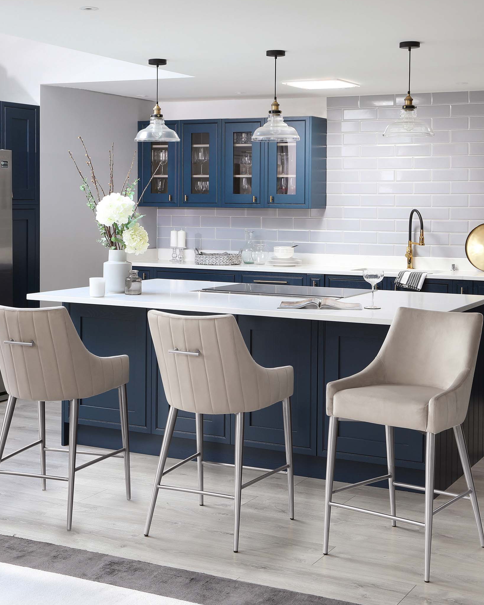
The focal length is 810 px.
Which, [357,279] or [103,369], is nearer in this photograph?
[103,369]

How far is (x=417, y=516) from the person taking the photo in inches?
150

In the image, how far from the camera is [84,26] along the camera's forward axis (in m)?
4.36

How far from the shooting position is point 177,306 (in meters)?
4.25

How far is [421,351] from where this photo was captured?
367 centimetres

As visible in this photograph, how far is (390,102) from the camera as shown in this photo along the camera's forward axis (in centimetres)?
692

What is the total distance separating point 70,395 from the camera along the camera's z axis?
368 cm

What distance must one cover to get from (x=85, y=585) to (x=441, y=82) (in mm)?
4662

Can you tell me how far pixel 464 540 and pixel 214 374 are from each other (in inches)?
51.6

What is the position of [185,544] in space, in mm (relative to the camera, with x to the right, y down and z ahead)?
(-239, 1028, 3423)

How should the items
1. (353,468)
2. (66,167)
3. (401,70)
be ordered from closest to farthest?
(353,468), (401,70), (66,167)

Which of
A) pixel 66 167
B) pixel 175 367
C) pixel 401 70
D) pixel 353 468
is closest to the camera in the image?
pixel 175 367

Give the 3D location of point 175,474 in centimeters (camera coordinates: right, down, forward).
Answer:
(-37, 95, 445)

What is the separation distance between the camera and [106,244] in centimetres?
468

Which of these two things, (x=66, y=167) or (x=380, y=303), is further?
(x=66, y=167)

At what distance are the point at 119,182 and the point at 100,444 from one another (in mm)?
3283

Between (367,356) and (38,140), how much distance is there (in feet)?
11.8

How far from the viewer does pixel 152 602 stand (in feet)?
9.41

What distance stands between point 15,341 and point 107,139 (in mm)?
4037

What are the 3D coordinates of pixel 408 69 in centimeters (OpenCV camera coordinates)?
(113, -158, 546)

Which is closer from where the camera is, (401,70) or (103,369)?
(103,369)

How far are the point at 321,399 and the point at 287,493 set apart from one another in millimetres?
513

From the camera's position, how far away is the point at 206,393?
3.45 metres
